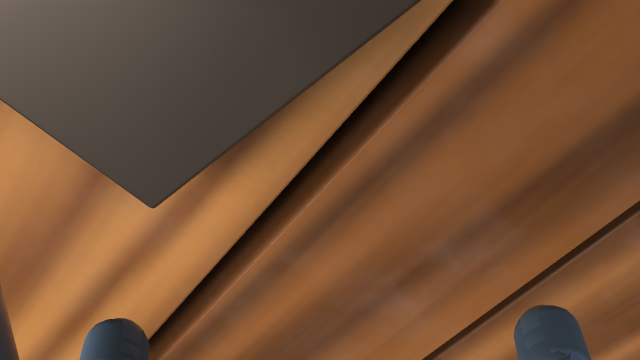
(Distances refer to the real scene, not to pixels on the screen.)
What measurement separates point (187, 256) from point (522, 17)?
0.184 m

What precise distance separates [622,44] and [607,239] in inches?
4.22

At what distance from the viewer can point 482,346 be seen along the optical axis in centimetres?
34.3

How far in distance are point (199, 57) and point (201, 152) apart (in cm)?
3.7

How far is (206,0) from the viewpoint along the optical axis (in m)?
0.182

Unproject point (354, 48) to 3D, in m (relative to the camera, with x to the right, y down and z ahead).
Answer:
(0.011, -0.041, 0.192)

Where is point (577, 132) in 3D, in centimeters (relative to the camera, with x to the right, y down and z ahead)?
(10.5, -1.9, 24.9)

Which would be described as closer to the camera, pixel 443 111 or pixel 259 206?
pixel 443 111

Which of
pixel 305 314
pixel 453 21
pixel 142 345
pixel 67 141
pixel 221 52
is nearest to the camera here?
pixel 142 345

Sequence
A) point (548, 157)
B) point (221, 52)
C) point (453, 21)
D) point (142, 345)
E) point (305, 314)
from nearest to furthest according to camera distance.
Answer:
point (142, 345) < point (221, 52) < point (453, 21) < point (548, 157) < point (305, 314)

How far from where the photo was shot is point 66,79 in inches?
7.79

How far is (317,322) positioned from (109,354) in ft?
0.562

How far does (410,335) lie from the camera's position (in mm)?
329

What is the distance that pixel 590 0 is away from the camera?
21.5cm

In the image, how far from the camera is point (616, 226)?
0.951 feet

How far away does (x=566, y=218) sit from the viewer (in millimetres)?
278

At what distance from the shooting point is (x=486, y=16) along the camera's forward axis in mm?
218

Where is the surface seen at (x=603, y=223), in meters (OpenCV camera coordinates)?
(0.130, 0.020, 0.280)

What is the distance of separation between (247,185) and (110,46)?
0.097m

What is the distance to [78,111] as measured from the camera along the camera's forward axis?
205 mm

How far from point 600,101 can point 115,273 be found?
23.4 cm

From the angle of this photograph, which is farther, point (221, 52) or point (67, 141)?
point (67, 141)

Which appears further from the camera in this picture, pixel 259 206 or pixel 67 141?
pixel 259 206
